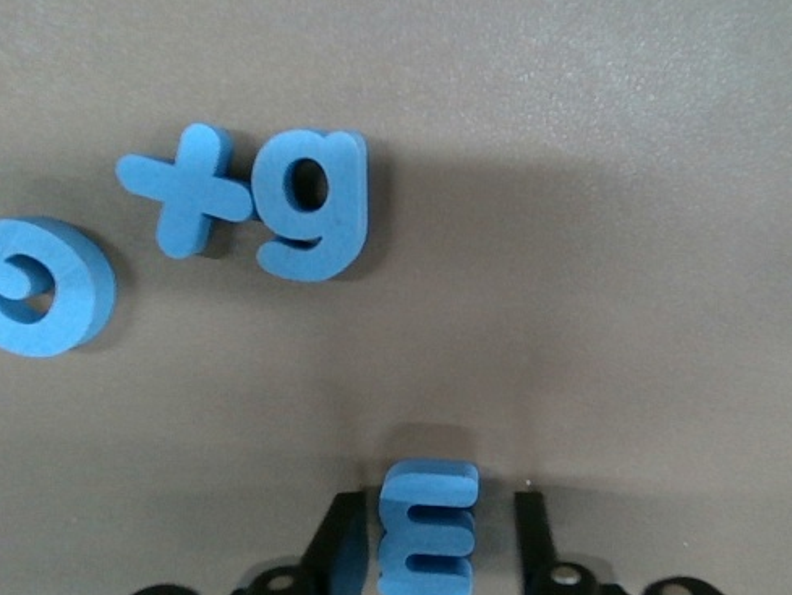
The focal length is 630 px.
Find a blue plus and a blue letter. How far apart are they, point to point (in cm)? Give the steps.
Blue plus: pixel (193, 188), depth ~ 13.5 cm
Blue letter: pixel (28, 256), depth ~ 14.2 cm
Offset across the image ~ 4.4 cm
Depth offset = 14.2 - 13.5 = 0.7 cm
Total distance = sqrt(offset across the image**2 + depth offset**2) = sqrt(4.4**2 + 0.7**2) = 4.5 cm
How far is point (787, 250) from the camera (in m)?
0.142
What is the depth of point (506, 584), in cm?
16.3
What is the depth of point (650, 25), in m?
0.131
